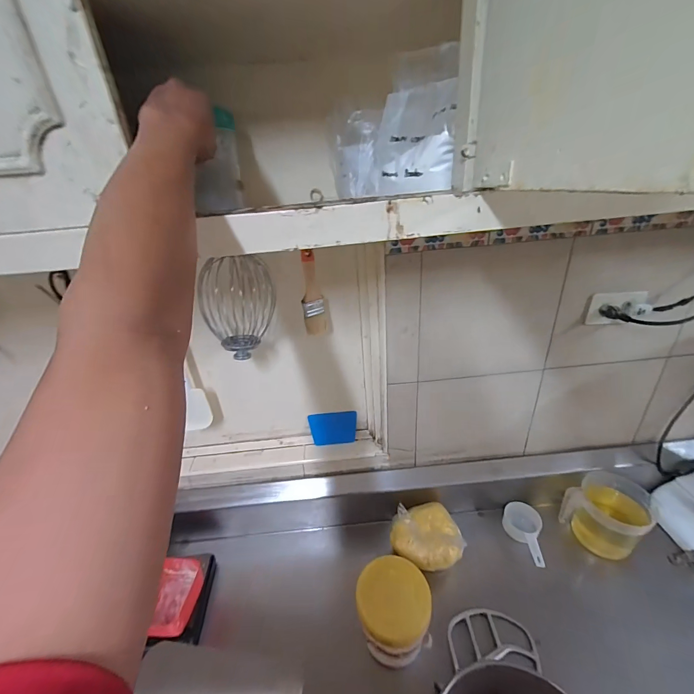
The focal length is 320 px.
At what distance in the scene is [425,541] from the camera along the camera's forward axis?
75.4 cm

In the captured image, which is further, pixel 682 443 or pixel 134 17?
pixel 682 443

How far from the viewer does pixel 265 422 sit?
87.6cm

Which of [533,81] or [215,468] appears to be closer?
[533,81]

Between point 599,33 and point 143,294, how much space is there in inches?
12.95

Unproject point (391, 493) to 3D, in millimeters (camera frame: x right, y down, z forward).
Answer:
(119, 390, 861)

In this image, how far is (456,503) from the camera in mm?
895

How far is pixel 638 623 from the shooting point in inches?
30.06

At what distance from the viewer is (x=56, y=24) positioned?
276 mm

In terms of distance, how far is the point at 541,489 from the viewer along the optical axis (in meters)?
0.94

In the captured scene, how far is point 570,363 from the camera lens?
74.7 cm

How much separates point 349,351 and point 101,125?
1.929ft

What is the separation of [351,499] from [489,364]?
506mm

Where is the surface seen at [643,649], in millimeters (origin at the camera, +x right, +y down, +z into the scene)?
(688, 702, 747)

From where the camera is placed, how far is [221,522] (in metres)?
0.89

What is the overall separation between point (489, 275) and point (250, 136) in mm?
517

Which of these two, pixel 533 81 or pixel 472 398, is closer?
pixel 533 81

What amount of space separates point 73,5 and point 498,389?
2.890 feet

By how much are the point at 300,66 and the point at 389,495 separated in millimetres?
953

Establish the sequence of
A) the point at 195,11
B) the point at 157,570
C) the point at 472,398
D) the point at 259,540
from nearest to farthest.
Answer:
the point at 157,570 < the point at 195,11 < the point at 472,398 < the point at 259,540

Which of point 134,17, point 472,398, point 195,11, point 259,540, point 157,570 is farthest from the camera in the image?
point 259,540

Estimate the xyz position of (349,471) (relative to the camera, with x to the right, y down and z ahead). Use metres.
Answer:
(0.007, 0.339, 0.874)

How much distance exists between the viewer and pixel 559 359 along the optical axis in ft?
2.43
